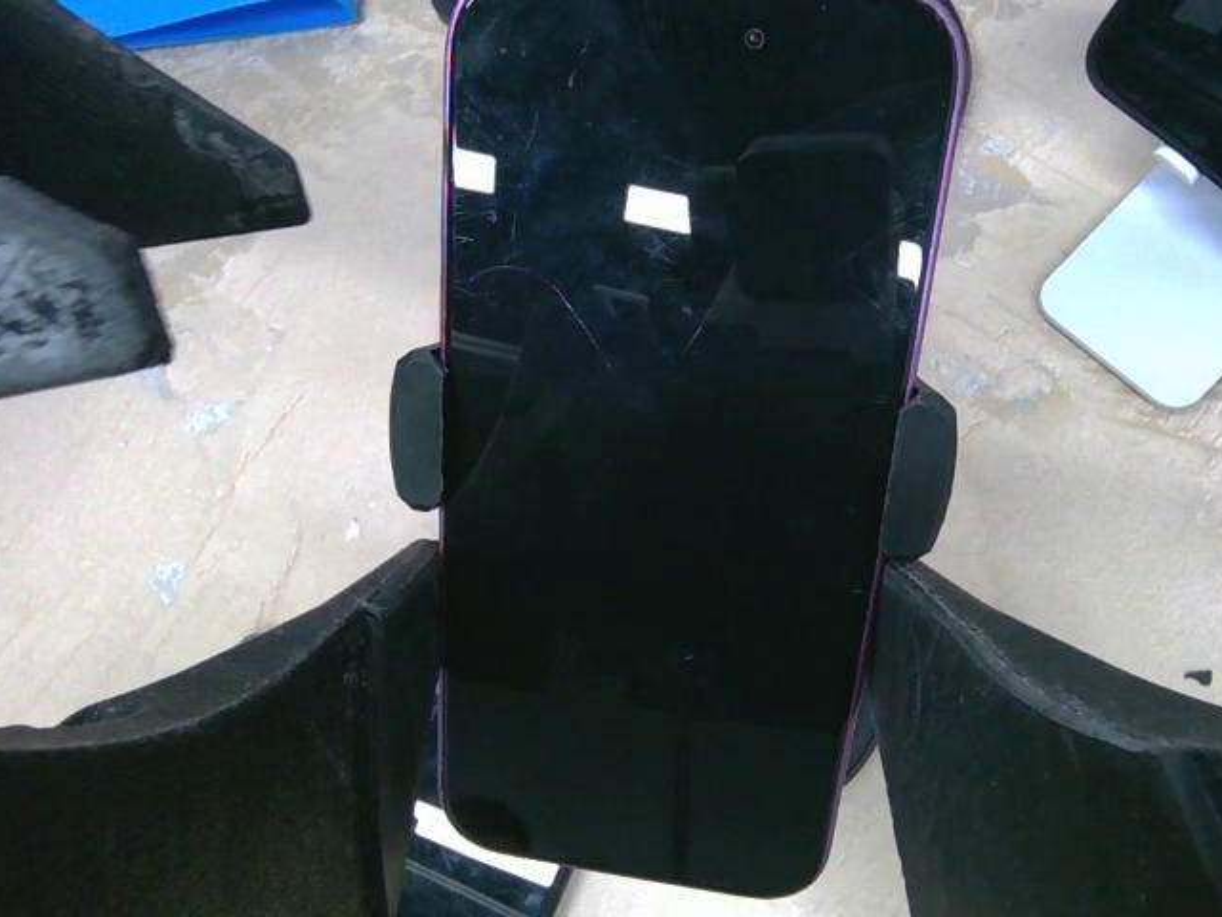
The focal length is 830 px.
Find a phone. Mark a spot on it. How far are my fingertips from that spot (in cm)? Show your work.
Where the fingertips would meet: pixel (653, 557), depth ~ 15.0 cm
Phone: pixel (699, 144), depth ~ 11.2 cm
Ahead = object depth - fingertip depth = 11.2 - 15.0 = -3.8 cm
Right of the fingertips ~ 0.7 cm
Down from the fingertips ~ -6.0 cm
Total distance = sqrt(ahead**2 + right**2 + down**2) = sqrt((-3.8)**2 + 0.7**2 + (-6.0)**2) = 7.1 cm
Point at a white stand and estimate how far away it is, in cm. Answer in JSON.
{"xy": [1184, 277], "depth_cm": 29.2}
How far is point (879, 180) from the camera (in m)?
0.11
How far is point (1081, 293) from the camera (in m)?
0.30
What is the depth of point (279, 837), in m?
0.08
